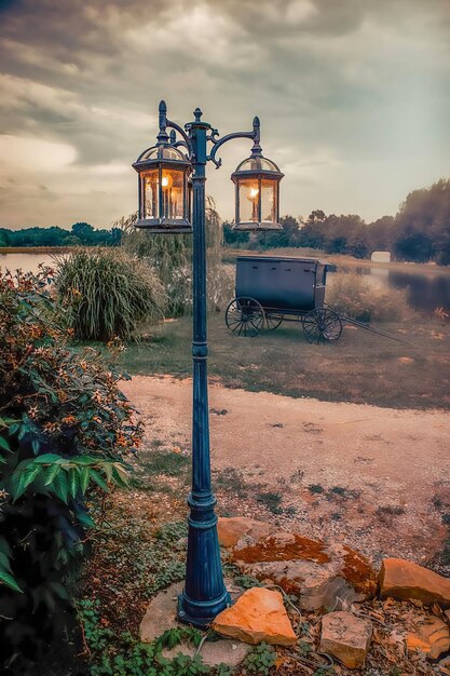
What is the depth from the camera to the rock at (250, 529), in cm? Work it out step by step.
Opposite edges: (217, 532), (272, 531)
Real span across the view ≈ 39.5 cm
Span in pixels = √((272 - 217)² + (532 - 531)²) = 55 px
Focal length ≈ 550 px
Depth = focal length × real span / span in pixels = 550 × 39.5 / 55 = 395.0 cm
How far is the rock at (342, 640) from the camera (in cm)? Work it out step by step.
Opposite edges: (345, 611), (345, 667)
Real span across the view ≈ 29.0 cm
Span in pixels = 667 - 611 = 56 px
Depth = focal length × real span / span in pixels = 550 × 29.0 / 56 = 284.8 cm
